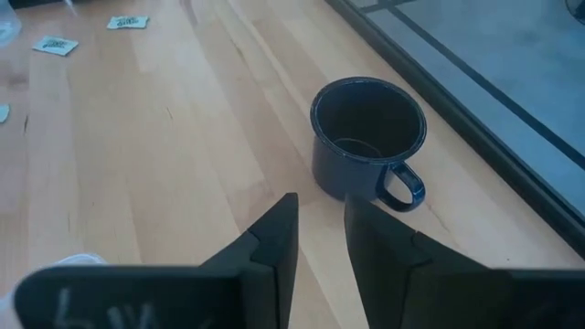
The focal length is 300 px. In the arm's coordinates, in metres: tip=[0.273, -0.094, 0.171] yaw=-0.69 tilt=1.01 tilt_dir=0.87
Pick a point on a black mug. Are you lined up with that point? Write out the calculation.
Black mug: at (368, 122)
Spot straight below the gripper: (303, 315)
Offset right in the picture ≈ 0.073 m
Offset up in the picture ≈ 0.181 m
Picture right, in the arm's axes = (cos(yaw), sin(yaw)) = (cos(-0.69), sin(-0.69)) = (0.771, -0.637)
Picture up, in the arm's axes = (-sin(yaw), cos(yaw)) = (0.637, 0.771)
Move = offset right × picture right + offset up × picture up = 0.073 × (0.771, -0.637) + 0.181 × (0.637, 0.771) = (0.172, 0.093) m
New position = tip + move = (0.273, -0.094) + (0.172, 0.093) = (0.445, -0.001) m
Distance to move = √(0.172² + 0.093²) = 0.196 m
Lined up (within 0.02 m)? 0.196 ≥ 0.02, so no
